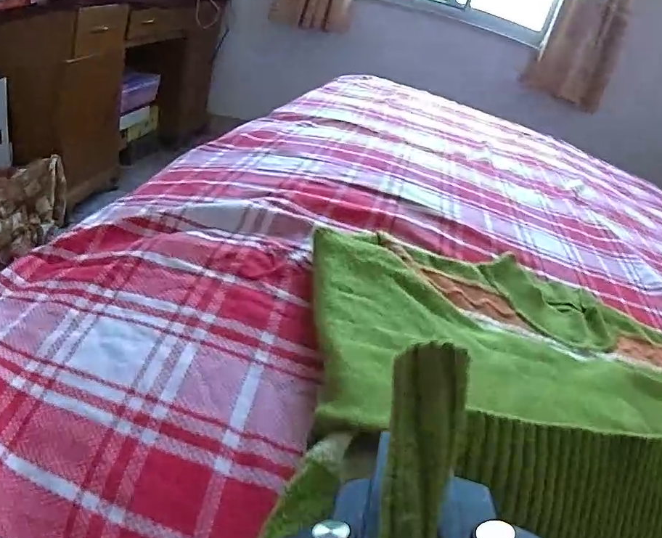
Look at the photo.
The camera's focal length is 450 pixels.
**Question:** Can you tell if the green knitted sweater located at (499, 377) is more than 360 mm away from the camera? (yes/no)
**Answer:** No

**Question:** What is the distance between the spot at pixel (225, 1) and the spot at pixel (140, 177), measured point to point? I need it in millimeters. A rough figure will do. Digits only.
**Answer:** 977

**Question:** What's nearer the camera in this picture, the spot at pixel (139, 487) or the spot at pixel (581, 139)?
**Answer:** spot at pixel (139, 487)

